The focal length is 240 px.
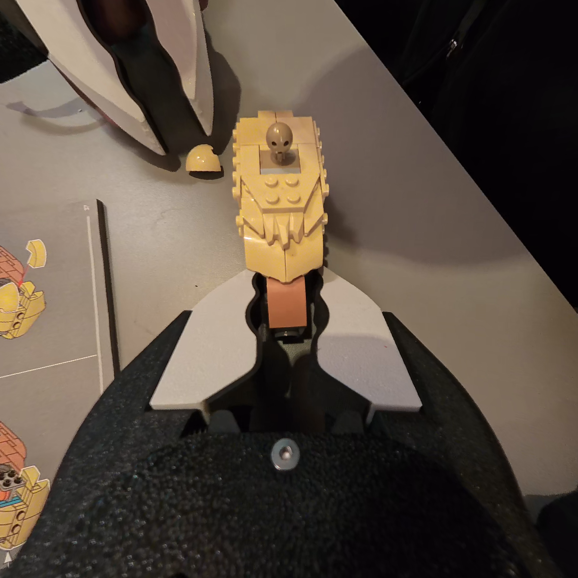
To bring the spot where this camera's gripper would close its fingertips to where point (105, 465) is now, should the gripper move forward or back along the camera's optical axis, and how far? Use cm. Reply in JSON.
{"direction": "back", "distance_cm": 9.2}

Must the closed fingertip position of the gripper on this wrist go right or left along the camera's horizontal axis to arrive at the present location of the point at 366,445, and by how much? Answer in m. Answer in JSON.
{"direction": "right", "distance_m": 0.017}

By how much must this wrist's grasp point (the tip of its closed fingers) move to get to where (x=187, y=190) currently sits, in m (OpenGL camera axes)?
(-0.065, 0.053, -0.014)

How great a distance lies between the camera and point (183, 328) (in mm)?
84

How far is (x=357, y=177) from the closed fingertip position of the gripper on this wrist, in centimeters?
8.3

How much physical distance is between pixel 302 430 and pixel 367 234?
0.122 m

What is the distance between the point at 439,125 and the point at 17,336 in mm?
301

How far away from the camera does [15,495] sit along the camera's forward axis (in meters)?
0.114

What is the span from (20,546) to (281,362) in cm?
14.2

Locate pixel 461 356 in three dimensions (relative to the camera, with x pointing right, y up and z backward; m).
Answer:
(0.101, -0.040, -0.142)

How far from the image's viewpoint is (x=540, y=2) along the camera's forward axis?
11.7 centimetres

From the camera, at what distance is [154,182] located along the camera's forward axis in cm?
15.7

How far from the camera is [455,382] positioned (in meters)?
0.068

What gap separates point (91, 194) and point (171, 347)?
0.139 m

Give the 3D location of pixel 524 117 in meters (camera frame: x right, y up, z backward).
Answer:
(0.136, 0.099, -0.140)

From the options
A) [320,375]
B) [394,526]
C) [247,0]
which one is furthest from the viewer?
[247,0]

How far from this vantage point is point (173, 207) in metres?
0.154

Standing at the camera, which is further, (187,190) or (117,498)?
(187,190)

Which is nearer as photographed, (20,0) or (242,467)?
(242,467)

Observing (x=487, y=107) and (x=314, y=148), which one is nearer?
(x=314, y=148)

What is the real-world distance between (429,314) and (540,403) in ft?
0.252

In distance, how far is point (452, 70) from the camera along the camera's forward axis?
0.161m

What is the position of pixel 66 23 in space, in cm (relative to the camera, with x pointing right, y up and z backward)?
(-9.8, 11.7, -10.7)

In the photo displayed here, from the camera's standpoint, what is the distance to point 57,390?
0.410ft

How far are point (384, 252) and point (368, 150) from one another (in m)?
0.075

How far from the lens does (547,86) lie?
0.127 metres

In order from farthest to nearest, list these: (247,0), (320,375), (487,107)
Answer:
(247,0) > (487,107) > (320,375)
